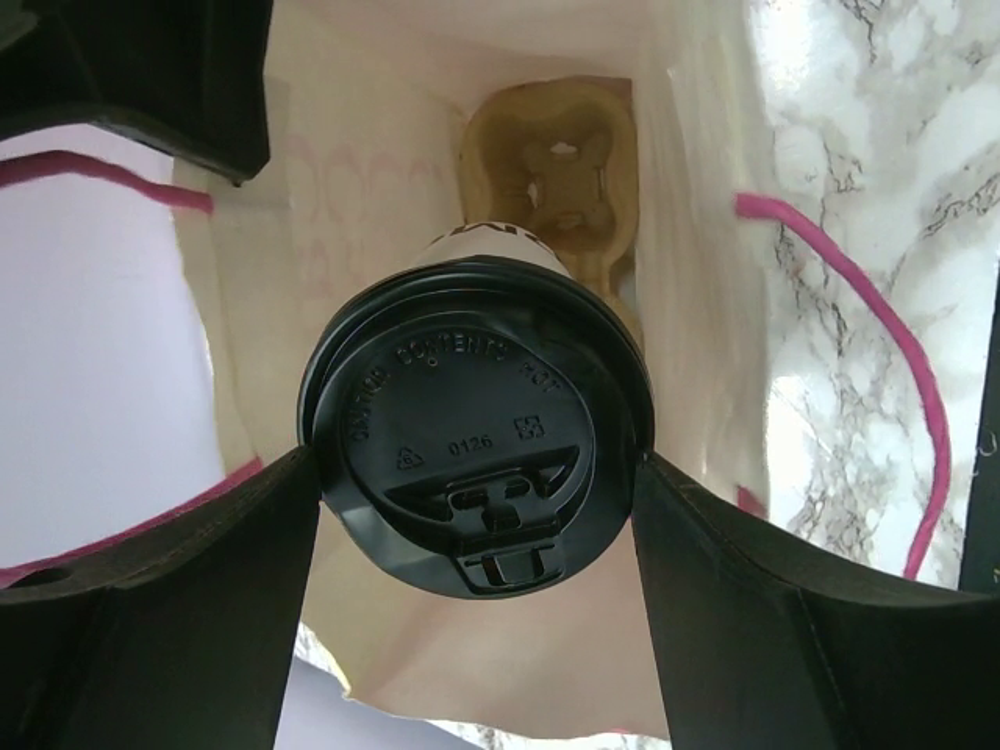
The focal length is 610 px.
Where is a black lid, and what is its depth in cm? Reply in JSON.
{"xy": [477, 402], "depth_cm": 13.8}
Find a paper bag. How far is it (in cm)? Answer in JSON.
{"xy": [261, 261], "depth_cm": 18.8}
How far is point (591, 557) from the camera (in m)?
0.150
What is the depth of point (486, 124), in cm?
32.7
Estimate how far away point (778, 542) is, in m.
0.087
